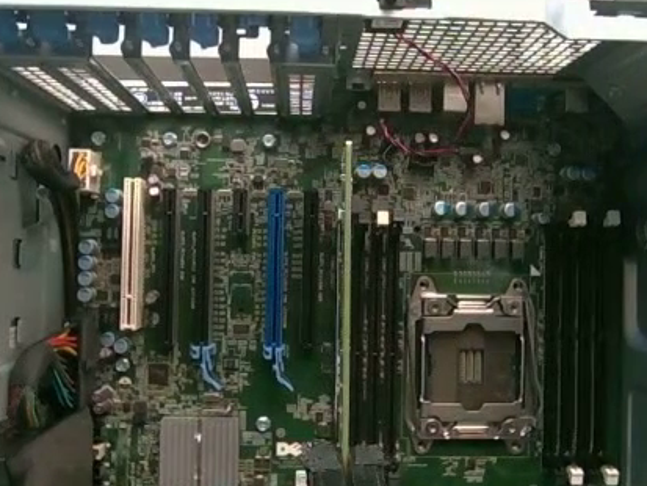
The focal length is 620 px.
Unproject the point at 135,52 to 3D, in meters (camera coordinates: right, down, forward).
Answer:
(-0.078, -0.079, 0.254)

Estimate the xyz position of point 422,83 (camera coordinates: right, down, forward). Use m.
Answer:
(0.056, -0.090, 0.348)

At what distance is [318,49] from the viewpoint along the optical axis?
253 millimetres

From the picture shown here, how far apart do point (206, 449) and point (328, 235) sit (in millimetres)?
140

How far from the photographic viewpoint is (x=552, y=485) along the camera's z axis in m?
0.367

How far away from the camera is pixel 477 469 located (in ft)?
1.198

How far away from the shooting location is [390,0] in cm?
21.4

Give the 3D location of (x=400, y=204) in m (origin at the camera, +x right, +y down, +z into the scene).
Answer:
(0.045, -0.023, 0.366)

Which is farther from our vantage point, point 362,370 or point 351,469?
point 362,370

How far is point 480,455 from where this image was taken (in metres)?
0.365

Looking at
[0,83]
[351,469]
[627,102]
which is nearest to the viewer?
[351,469]

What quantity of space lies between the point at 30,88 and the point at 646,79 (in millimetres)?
291

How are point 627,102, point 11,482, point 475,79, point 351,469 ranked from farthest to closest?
point 475,79 > point 627,102 > point 11,482 > point 351,469

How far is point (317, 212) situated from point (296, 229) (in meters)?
0.016

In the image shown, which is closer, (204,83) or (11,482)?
(11,482)

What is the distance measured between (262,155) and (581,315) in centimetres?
21.2

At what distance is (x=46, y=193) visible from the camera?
0.321 meters

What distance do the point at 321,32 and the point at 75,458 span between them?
0.781ft

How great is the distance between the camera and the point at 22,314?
1.000ft

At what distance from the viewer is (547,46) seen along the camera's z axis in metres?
0.288

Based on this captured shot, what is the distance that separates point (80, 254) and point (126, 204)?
4.3cm

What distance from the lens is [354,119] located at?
0.365m

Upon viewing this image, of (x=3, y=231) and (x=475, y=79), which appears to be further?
(x=475, y=79)
